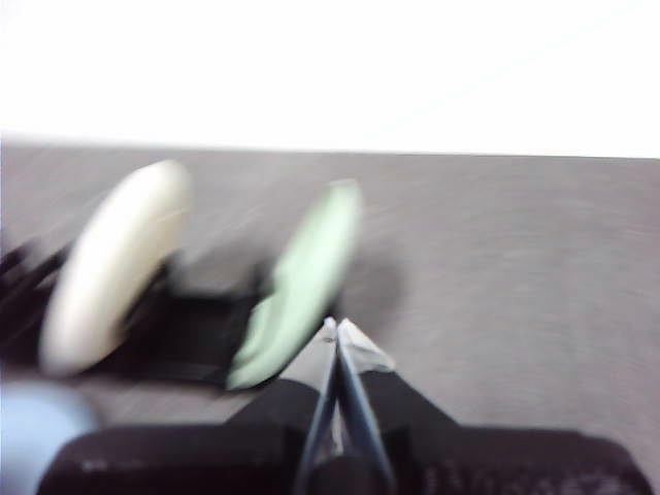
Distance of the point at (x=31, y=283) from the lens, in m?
0.458 meters
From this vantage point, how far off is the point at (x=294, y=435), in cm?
6.7 centimeters
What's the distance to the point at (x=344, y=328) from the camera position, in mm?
139 millimeters
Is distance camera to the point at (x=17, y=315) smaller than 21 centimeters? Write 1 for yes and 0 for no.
0
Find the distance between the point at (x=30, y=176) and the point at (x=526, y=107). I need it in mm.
818 millimeters
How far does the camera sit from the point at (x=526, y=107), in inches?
29.5 inches
